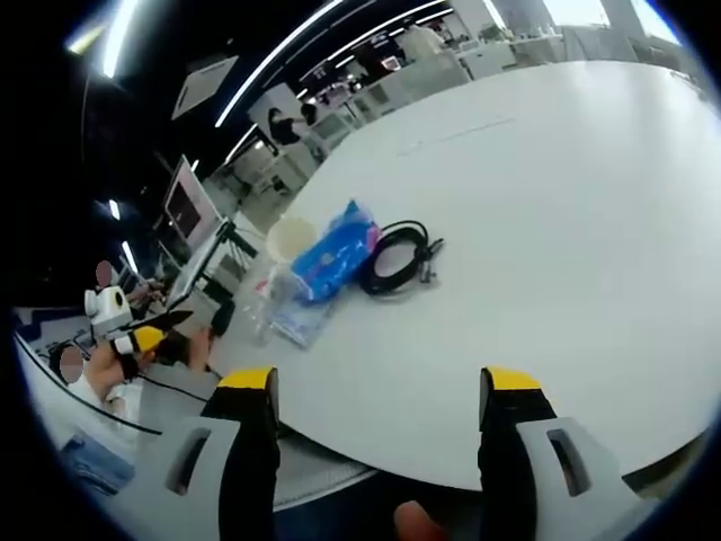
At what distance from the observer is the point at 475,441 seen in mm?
127

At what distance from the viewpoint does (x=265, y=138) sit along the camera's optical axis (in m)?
4.411

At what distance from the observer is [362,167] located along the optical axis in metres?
0.633

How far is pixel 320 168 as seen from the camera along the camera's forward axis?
929 millimetres

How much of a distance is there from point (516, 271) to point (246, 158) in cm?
558.5

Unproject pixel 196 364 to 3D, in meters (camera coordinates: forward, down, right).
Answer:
(0.433, 0.256, -0.447)

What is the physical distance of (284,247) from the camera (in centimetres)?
32.4

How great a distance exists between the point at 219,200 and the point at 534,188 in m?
5.695

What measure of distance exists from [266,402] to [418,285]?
0.688 feet

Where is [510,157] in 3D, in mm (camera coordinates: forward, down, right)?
(306, -166, 215)

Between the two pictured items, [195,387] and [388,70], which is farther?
[388,70]

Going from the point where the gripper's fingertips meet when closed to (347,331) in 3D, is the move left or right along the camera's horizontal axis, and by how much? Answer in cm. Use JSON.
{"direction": "left", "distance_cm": 4.3}

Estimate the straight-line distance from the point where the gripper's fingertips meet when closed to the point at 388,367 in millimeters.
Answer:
97

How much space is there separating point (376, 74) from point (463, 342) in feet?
9.131

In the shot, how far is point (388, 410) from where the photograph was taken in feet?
0.599

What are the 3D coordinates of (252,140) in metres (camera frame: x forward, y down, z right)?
(4.324, -2.734, -2.725)

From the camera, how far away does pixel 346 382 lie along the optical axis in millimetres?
226

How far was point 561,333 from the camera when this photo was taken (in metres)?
0.139

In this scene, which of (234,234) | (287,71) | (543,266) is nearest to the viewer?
(543,266)

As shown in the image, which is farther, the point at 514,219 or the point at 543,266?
the point at 514,219

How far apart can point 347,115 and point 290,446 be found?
3589 mm

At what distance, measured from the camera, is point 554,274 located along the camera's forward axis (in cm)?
17.1

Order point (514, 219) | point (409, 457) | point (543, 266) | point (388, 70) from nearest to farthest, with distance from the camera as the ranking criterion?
1. point (409, 457)
2. point (543, 266)
3. point (514, 219)
4. point (388, 70)

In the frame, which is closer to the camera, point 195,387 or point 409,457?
point 409,457

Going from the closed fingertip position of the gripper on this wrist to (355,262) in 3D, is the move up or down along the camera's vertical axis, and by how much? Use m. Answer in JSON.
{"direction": "up", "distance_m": 0.056}

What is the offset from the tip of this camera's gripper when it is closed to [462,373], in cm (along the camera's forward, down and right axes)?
(4.3, 3.6, 6.0)

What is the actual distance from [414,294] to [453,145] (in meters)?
0.342
